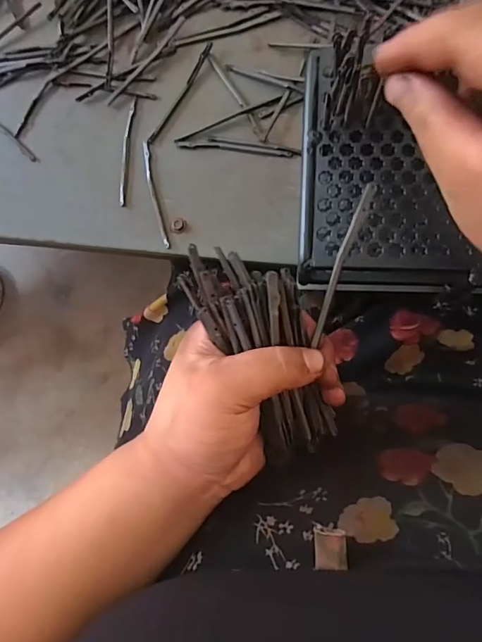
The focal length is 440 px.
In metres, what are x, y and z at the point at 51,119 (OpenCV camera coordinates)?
(-0.170, -0.181, 0.396)

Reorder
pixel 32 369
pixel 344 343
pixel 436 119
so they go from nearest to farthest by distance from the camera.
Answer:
1. pixel 436 119
2. pixel 344 343
3. pixel 32 369

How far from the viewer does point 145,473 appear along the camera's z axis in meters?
0.23

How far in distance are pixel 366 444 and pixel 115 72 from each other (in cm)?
36.6

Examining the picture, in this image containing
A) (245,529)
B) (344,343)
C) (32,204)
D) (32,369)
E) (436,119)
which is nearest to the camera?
(436,119)

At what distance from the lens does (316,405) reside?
9.83 inches

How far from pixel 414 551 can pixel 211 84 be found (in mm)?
373

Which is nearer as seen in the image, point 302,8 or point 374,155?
point 374,155

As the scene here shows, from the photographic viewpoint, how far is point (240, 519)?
9.95 inches

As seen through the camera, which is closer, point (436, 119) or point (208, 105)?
point (436, 119)

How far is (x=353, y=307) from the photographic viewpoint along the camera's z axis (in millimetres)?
378

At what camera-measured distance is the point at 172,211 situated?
0.37 metres

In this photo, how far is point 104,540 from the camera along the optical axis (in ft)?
0.76

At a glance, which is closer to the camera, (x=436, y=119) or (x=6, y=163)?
(x=436, y=119)

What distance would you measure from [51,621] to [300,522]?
0.13 m

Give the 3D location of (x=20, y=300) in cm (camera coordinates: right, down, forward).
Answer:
(-46.1, -4.2, 92.6)

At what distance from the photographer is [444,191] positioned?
7.35 inches

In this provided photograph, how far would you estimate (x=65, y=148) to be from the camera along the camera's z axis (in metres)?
0.39

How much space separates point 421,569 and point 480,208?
0.17 m

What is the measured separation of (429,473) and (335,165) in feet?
0.61

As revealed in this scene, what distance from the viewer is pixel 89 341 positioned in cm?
91.1

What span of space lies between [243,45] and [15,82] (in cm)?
21.0

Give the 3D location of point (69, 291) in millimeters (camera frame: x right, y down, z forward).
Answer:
(-359, -61, 925)
